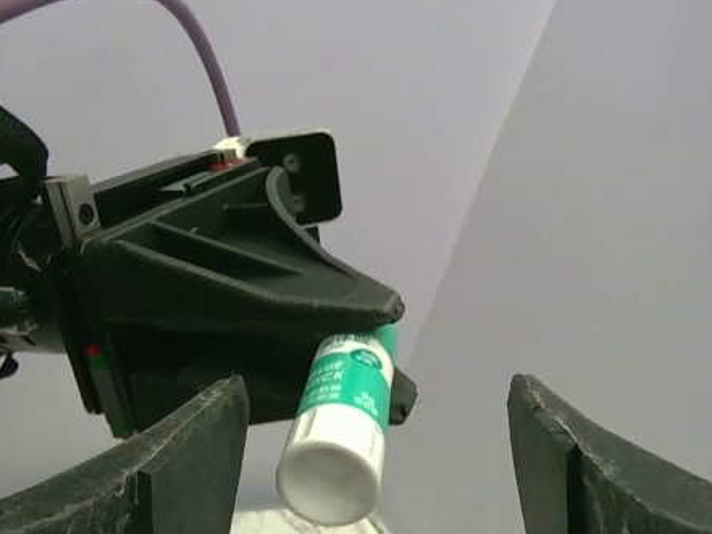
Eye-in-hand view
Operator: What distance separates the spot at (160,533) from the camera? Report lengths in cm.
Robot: 9.6 cm.
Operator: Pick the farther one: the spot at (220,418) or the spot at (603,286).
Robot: The spot at (603,286).
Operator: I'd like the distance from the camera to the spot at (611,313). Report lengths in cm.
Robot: 65.6 cm.
